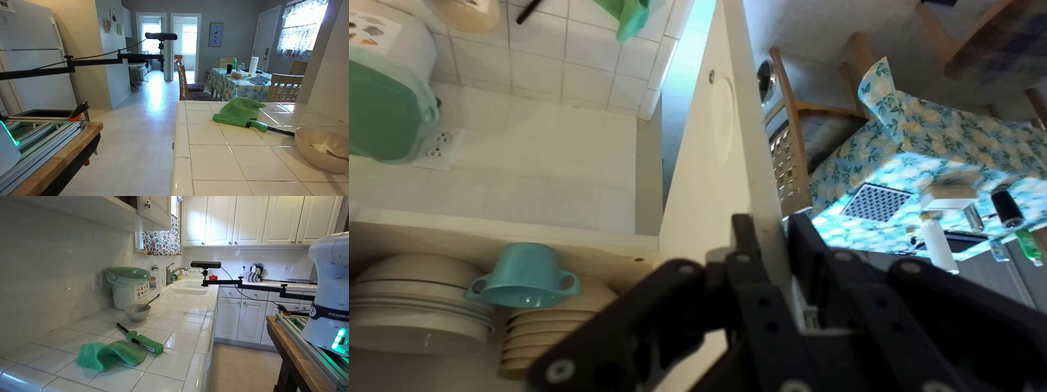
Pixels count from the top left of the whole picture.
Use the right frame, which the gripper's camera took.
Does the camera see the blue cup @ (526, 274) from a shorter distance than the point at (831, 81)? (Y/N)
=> Y.
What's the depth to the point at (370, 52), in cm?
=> About 66 cm.
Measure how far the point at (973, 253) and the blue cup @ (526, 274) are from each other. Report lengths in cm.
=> About 274 cm.
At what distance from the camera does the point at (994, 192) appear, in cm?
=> About 187 cm.
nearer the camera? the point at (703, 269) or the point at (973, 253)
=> The point at (703, 269).
